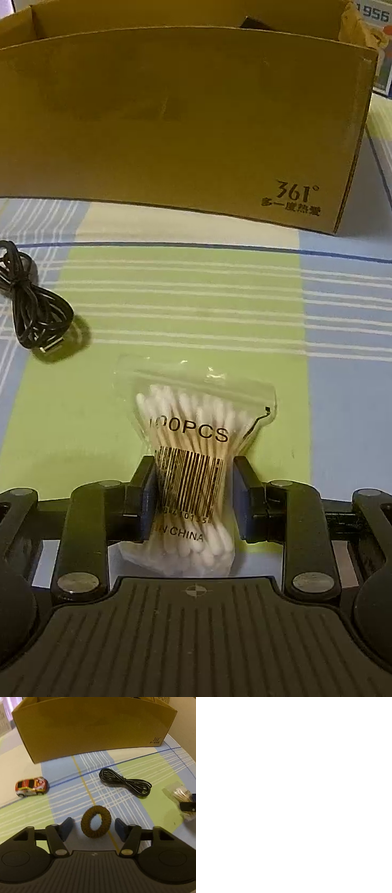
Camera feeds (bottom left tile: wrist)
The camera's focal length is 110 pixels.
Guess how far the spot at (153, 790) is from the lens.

7.9 inches

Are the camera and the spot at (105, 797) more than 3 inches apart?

yes

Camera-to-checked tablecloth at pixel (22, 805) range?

6.5 inches

